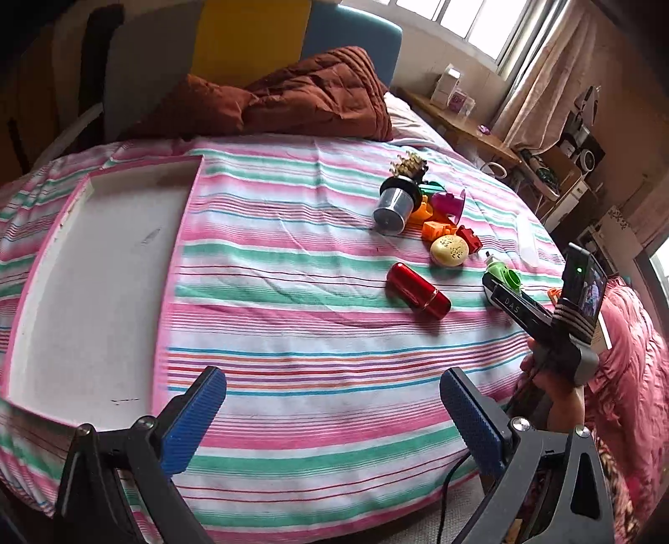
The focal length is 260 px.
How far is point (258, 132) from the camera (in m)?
0.358
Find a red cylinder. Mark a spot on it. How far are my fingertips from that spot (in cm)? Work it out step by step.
Where the fingertips would meet: at (331, 359), depth ≈ 13.1 cm
Red cylinder: at (417, 291), depth ≈ 24.3 cm
Forward = object depth - fingertip depth = 24.3 - 13.1 = 11.2 cm
Right of the fingertips ≈ 8.4 cm
Down from the fingertips ≈ -3.6 cm
Total distance = √(forward² + right² + down²) = √(11.2² + 8.4² + (-3.6)²) = 14.5 cm
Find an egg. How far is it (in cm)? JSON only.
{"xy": [449, 250], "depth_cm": 28.4}
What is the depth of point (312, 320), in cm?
21.3
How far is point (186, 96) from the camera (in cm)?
25.9
